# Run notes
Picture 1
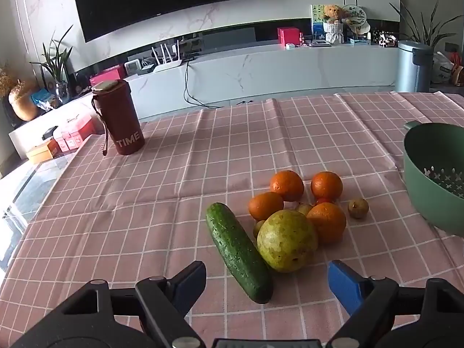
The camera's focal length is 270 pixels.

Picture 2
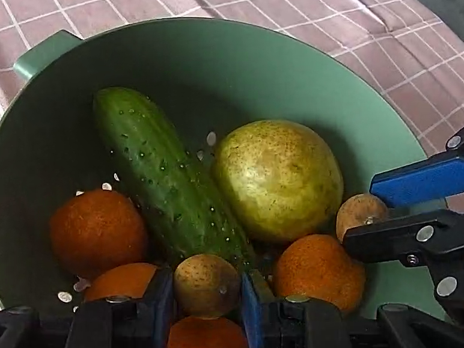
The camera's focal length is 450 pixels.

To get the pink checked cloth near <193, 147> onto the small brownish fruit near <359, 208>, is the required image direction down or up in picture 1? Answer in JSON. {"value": "down"}
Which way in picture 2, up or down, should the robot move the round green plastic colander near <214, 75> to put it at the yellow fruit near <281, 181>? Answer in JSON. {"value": "down"}
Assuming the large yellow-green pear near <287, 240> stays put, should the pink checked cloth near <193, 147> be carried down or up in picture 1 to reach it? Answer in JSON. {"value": "down"}
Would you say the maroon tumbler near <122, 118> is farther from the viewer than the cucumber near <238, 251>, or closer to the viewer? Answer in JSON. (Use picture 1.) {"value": "farther"}
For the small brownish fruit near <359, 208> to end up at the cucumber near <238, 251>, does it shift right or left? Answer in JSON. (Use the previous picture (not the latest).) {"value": "left"}
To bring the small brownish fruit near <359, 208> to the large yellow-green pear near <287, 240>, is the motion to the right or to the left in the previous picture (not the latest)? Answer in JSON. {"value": "left"}
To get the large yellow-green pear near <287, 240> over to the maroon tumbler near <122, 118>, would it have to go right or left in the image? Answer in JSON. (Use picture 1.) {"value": "left"}
